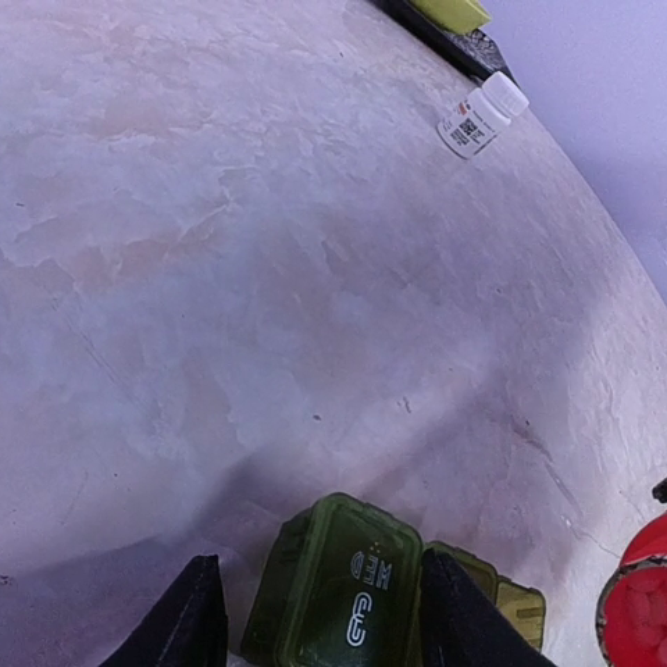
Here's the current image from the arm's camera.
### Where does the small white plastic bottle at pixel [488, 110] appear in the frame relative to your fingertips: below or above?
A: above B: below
A: above

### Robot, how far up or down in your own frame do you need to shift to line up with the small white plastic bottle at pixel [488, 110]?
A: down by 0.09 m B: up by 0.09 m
B: up by 0.09 m

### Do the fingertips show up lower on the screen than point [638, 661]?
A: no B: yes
A: no

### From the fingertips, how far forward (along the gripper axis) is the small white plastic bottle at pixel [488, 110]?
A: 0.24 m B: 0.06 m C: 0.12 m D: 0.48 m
A: 0.24 m

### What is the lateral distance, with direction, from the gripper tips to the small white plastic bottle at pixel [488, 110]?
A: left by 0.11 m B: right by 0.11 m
B: right by 0.11 m

